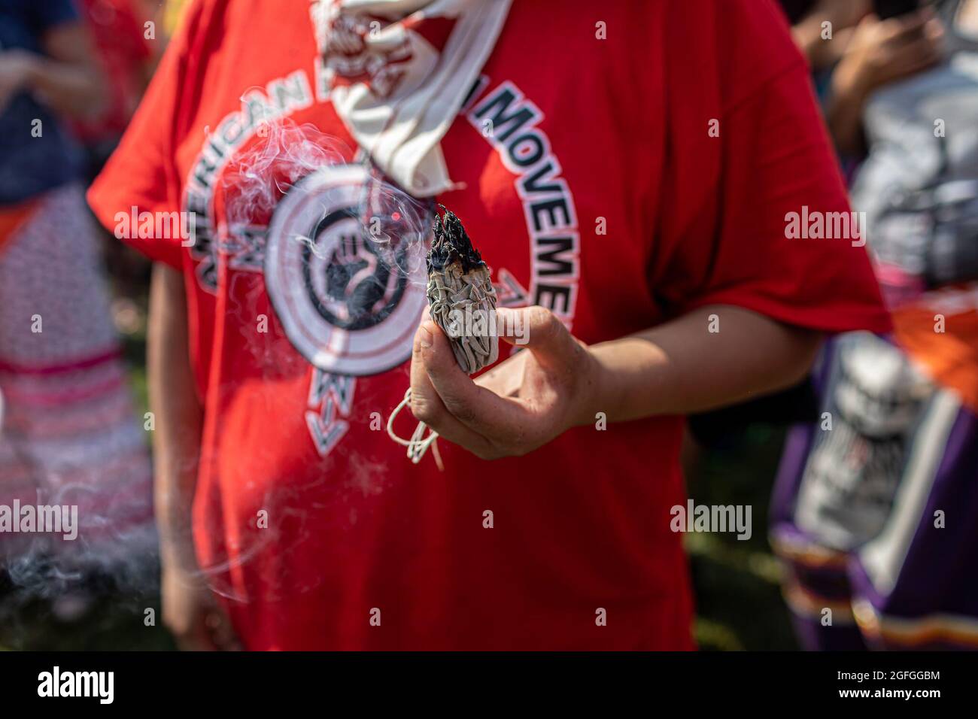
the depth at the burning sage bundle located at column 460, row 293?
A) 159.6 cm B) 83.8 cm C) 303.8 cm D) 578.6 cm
B)
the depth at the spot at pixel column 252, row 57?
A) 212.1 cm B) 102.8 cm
B)
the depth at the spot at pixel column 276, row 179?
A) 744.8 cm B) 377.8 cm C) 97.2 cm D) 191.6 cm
C)
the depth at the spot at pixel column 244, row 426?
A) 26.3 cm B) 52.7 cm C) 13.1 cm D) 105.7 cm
D)
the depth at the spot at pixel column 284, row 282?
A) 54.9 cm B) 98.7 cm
B)
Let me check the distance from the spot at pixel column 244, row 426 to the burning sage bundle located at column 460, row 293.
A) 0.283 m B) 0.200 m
A)
